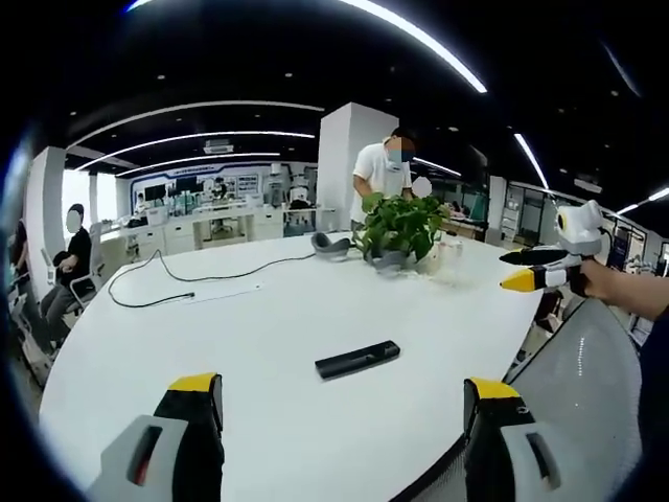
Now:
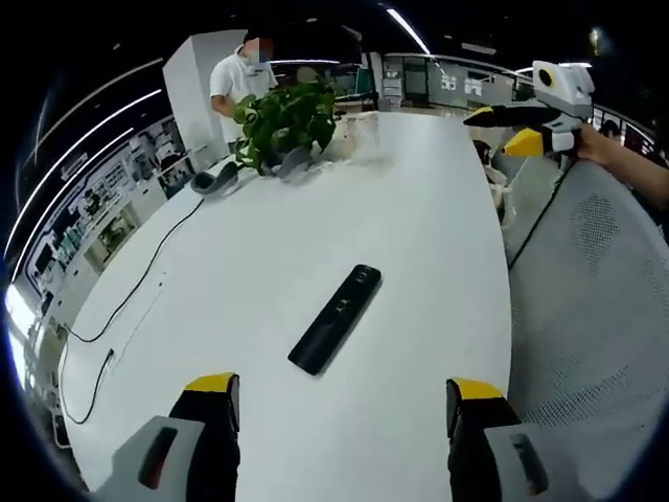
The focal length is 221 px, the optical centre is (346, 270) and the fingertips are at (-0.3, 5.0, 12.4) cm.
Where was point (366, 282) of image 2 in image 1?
[389, 352]
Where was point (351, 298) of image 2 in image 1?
[375, 355]
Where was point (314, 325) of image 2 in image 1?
[342, 356]
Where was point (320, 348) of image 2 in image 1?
[337, 368]
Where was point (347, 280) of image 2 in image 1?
[377, 345]
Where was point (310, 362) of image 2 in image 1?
[327, 373]
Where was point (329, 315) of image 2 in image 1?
[354, 355]
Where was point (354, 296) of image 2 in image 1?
[377, 355]
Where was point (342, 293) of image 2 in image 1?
[370, 349]
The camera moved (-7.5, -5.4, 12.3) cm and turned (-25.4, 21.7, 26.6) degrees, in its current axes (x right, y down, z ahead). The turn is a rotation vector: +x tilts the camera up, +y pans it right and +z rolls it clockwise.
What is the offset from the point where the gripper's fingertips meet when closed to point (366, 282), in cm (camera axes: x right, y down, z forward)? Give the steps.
Same point in image 1: (389, 352)
Lens distortion: too large to triangulate
Depth ≈ 26.8 cm
Right of the camera ≈ 2.5 cm
Down from the camera ≈ 1.6 cm
Offset = (right, down, depth) − fingertips = (2.5, 1.6, 26.8) − (-0.3, 5.0, 12.4) = (2.8, -3.4, 14.4) cm
Is that point where the fingertips would close? no
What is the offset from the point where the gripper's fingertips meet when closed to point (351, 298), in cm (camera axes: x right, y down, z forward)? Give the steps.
Same point in image 1: (375, 355)
Lens distortion: too large to triangulate
Depth ≈ 25.4 cm
Right of the camera = (x − centre x) × depth / focal length = (351 − 346) × 25.4 / 221 = 0.6 cm
Down from the camera = (y − centre y) × depth / focal length = (298 − 270) × 25.4 / 221 = 3.2 cm
Offset = (right, down, depth) − fingertips = (0.6, 3.2, 25.4) − (-0.3, 5.0, 12.4) = (0.9, -1.8, 13.0) cm
Is that point where the fingertips would close? no
